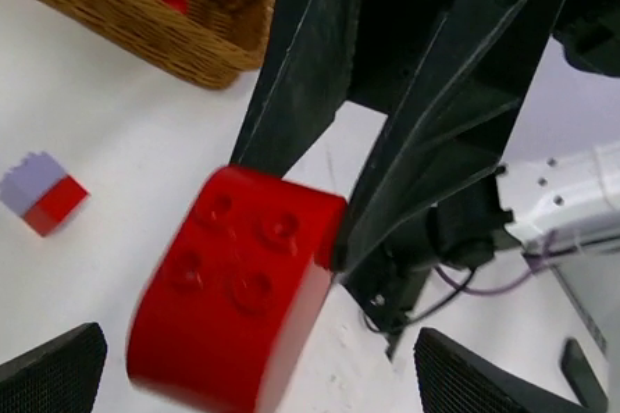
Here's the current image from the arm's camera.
Which half, top or bottom, does the red-and-lilac lego located at (42, 193) occupy after the frame is given a three-quarter turn clockwise?

Bottom

Which direction, right or left as seen in the image, should the red-and-lilac lego located at (42, 193) be nudged to get it closer to the brick located at (239, 292)?

Right

